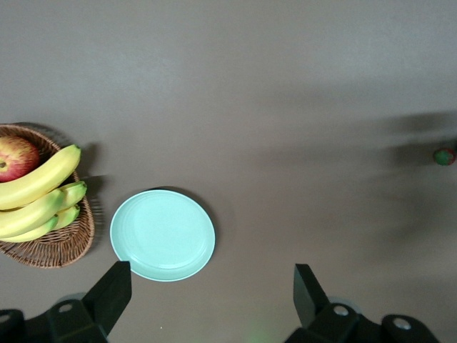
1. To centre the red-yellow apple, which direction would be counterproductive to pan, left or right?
Right
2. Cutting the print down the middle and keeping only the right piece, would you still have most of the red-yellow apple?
No
